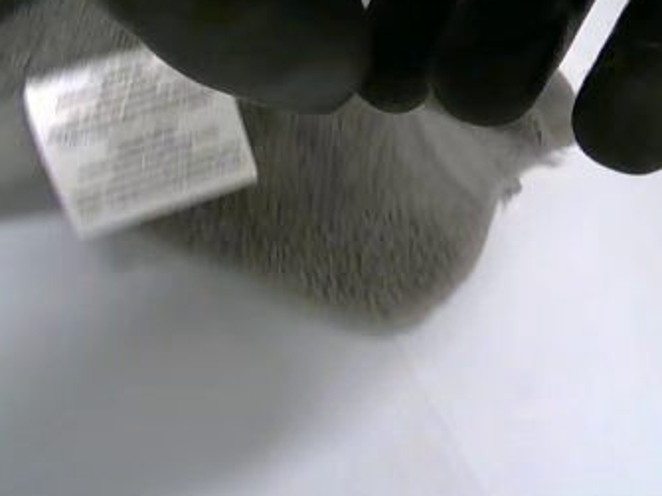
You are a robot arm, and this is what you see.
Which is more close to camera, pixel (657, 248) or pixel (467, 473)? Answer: pixel (467, 473)
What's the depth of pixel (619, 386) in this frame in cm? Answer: roughly 43 cm
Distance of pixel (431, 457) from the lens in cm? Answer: roughly 38 cm
